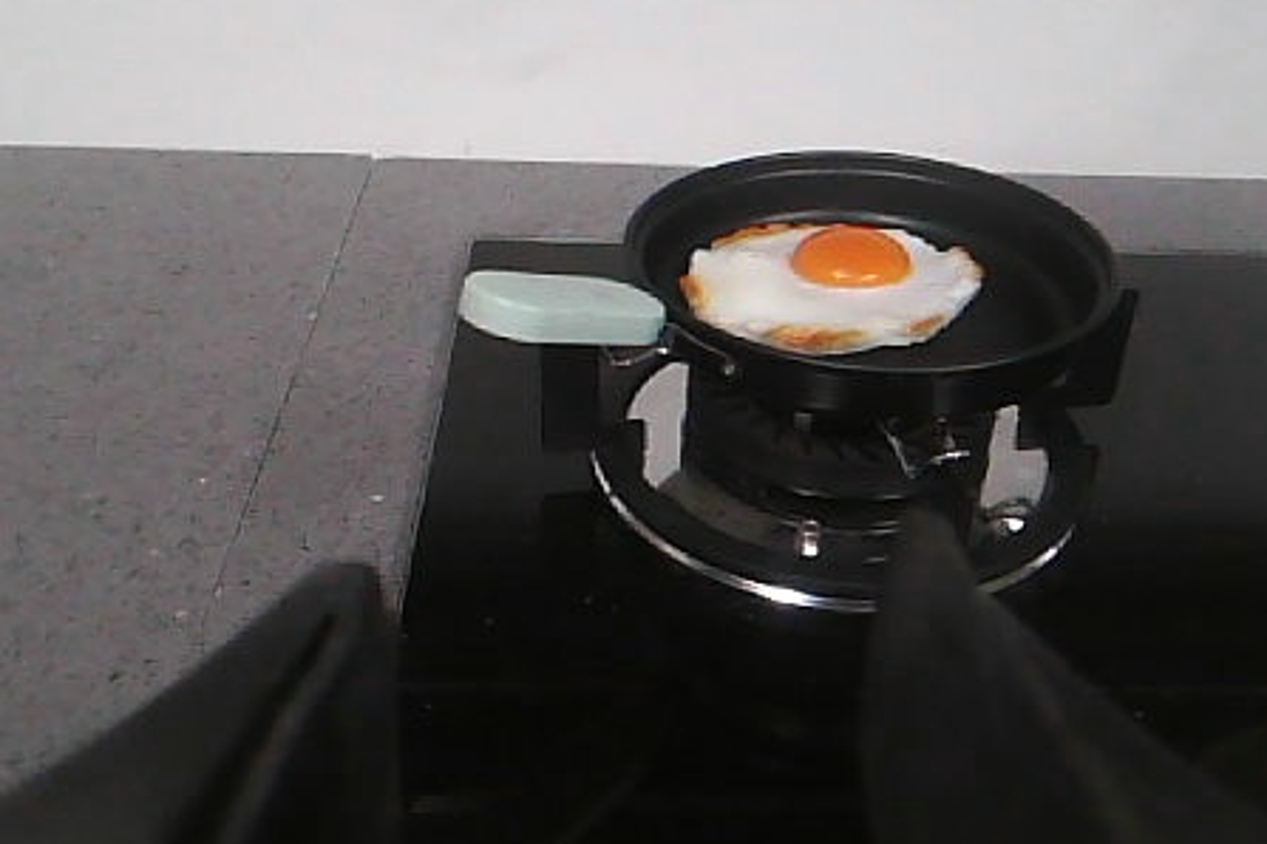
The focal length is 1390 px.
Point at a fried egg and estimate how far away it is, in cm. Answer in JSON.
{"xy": [792, 284], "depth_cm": 47.2}
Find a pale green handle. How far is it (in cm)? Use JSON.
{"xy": [534, 310], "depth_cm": 37.0}
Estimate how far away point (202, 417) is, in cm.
52.8
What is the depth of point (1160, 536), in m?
0.48
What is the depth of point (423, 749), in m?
0.39
